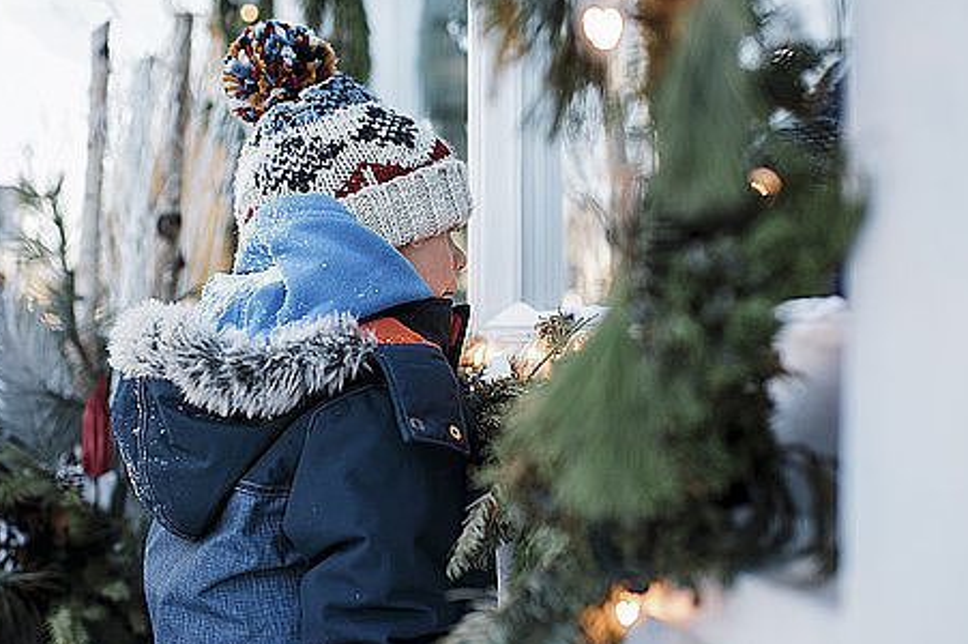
- Is the surface at x=717, y=368 nearer than 1m to the camera or not? Yes or no?
- Yes
- Which of these is closer to the viewer: the surface at x=518, y=202 or the surface at x=748, y=578? Reply in plain English.
- The nearer one is the surface at x=748, y=578.
- What's the distance from my viewpoint to the red ornament at x=97, y=432? Reply in plain English.
- Roughly 1.641m.
- Give me the depth of the surface at x=535, y=46. Reply in plain English.
- Around 0.791m.
- What's the straight distance from the red ornament at x=97, y=432 over to the surface at x=748, y=578? Reply in plain English.
- ~1.044m
